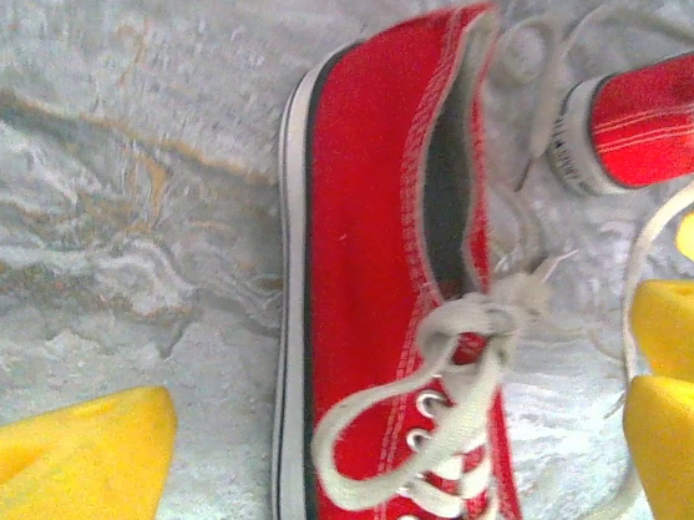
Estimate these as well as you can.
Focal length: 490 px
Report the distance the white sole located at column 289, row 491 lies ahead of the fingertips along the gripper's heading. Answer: 3.3 centimetres
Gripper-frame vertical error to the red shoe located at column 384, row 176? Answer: up by 2.2 centimetres
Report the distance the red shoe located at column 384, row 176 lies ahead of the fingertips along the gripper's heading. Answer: 6.7 centimetres
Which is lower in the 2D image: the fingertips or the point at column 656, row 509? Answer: the point at column 656, row 509
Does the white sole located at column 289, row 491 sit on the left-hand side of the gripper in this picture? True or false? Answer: true
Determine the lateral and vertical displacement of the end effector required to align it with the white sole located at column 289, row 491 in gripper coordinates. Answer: left by 3.3 centimetres / down by 7.1 centimetres
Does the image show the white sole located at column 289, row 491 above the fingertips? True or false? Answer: false
